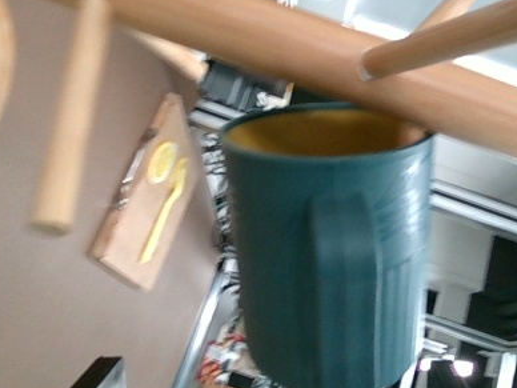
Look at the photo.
1. From the tips of the fingers, how far is it to the peg located at <483, 28>?
0.117m.
